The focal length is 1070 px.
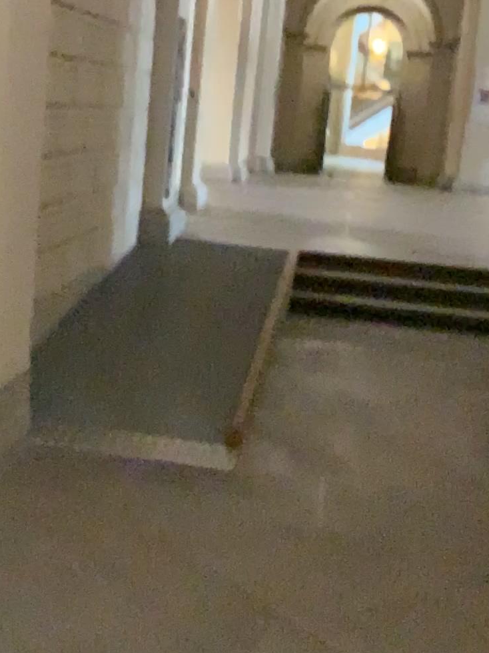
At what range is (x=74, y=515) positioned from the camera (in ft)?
13.3

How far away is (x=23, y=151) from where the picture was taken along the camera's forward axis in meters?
4.38

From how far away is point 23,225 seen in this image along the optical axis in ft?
14.7

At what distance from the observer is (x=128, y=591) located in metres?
3.49

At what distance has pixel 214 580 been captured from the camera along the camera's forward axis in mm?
3642

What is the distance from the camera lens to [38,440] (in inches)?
188

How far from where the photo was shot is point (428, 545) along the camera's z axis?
4.12 meters
